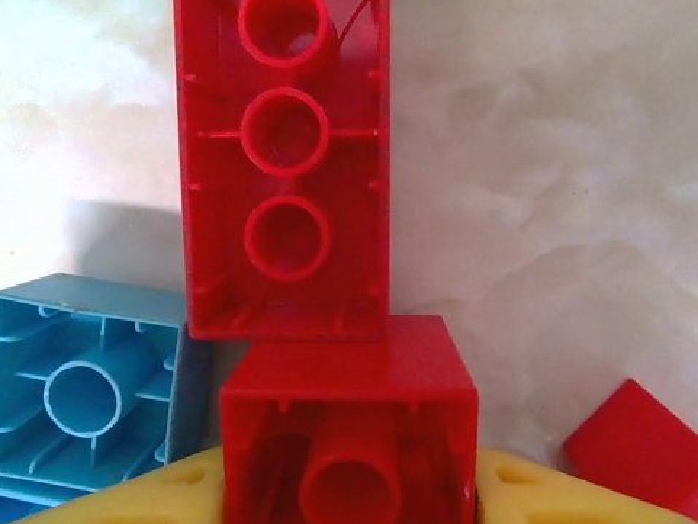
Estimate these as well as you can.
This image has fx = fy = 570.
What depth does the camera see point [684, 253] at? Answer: approximately 10.6 centimeters
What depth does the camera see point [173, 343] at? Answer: approximately 10.7 centimeters
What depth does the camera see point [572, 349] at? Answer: approximately 11.0 centimeters
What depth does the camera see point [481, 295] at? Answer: approximately 11.0 centimeters
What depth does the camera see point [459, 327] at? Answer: approximately 11.1 centimeters
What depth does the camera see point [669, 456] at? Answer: approximately 9.1 centimeters
